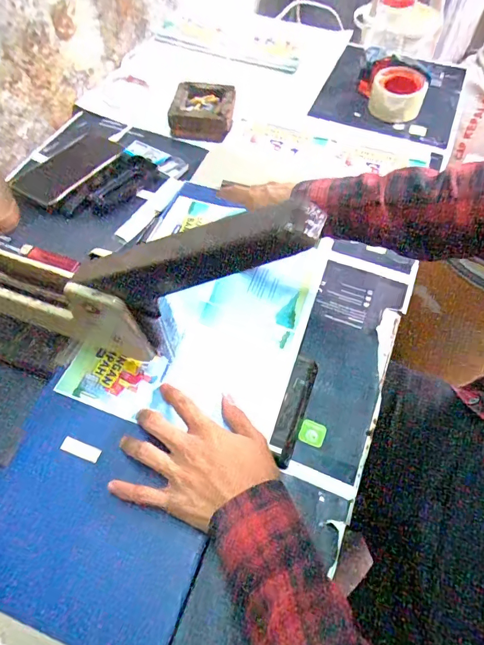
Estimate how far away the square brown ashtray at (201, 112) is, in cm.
68.1
